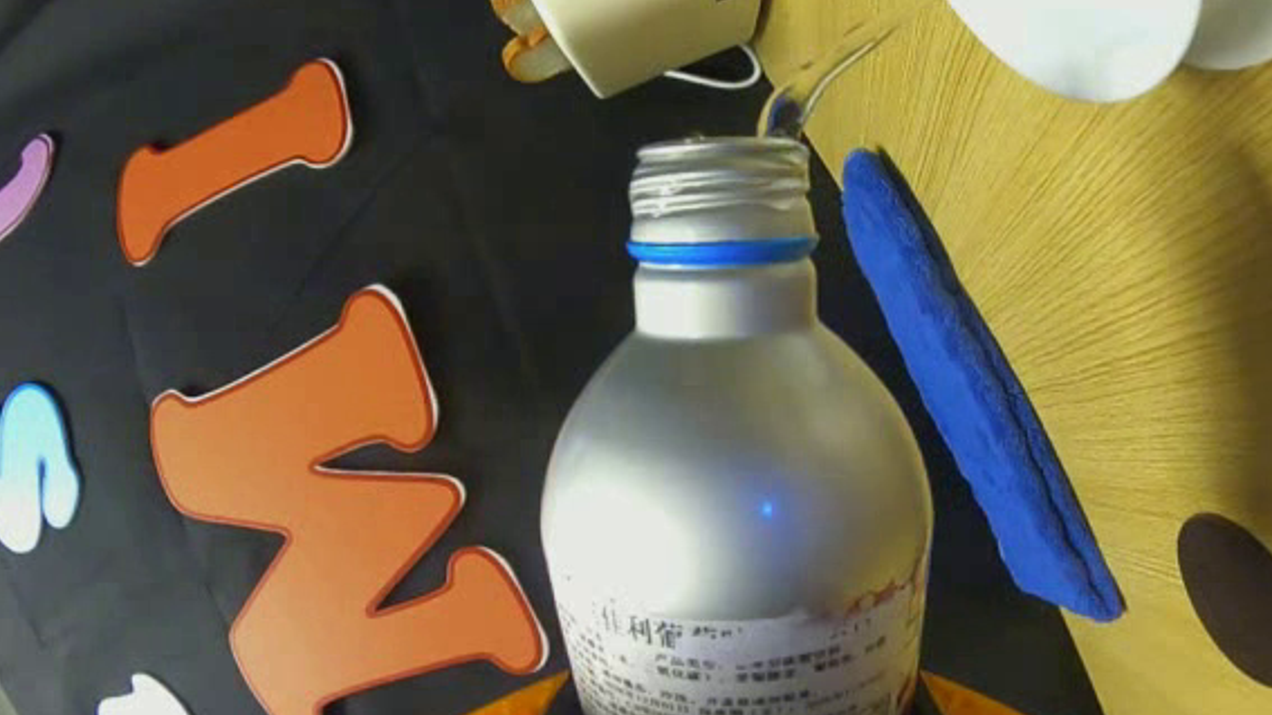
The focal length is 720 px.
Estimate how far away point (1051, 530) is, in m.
0.380
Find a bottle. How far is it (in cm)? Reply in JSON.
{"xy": [741, 512], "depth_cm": 8.1}
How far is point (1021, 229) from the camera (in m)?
0.286
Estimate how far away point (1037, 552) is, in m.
0.411
